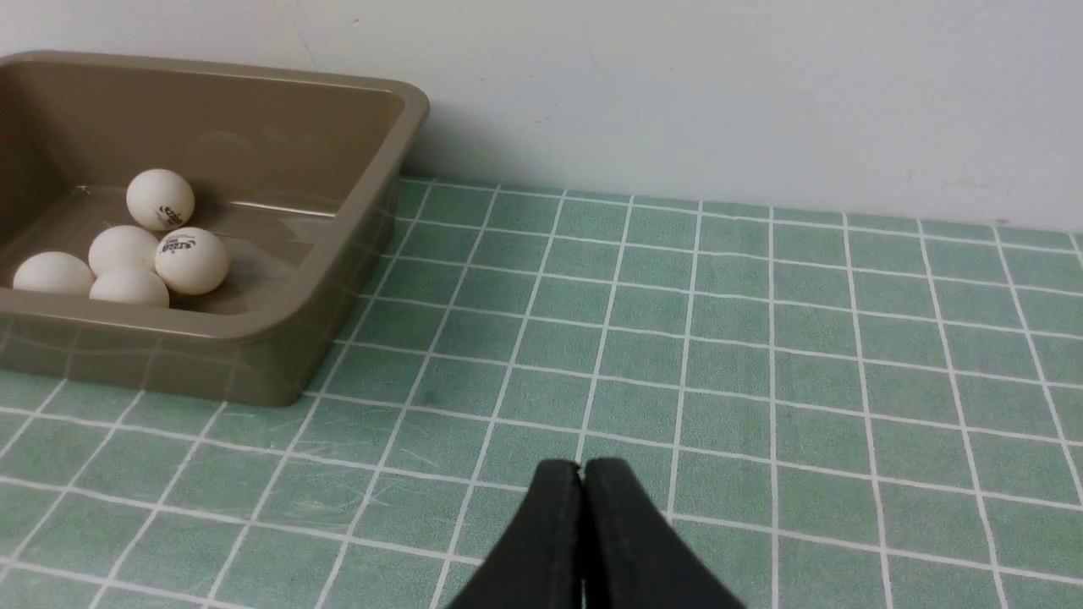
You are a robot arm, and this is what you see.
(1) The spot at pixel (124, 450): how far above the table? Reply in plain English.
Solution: It's 0 inches up.
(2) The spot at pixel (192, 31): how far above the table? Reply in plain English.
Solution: It's 4 inches up.
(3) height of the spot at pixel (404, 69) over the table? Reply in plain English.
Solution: Its height is 3 inches.
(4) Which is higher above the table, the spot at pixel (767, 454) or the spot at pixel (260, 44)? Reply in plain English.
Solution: The spot at pixel (260, 44) is higher.
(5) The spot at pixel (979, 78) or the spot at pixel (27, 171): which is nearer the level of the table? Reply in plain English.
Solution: The spot at pixel (27, 171) is lower.
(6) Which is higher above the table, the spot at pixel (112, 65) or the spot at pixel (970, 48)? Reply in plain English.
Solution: The spot at pixel (970, 48) is higher.
